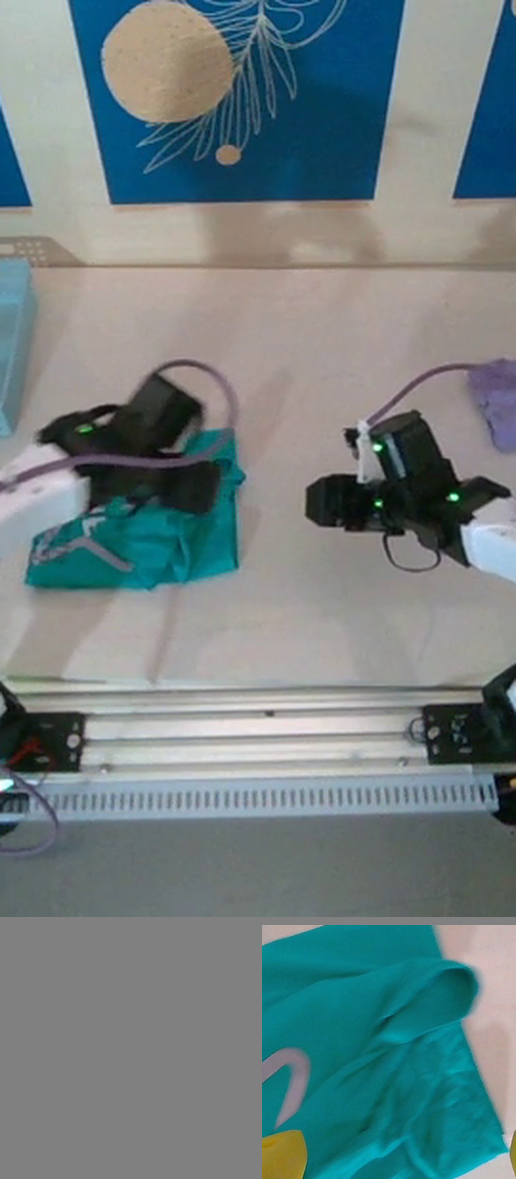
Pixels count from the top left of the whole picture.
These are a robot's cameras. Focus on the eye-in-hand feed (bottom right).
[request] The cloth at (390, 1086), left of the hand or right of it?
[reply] left
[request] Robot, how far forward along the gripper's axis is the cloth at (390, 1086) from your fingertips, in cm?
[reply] 9.6
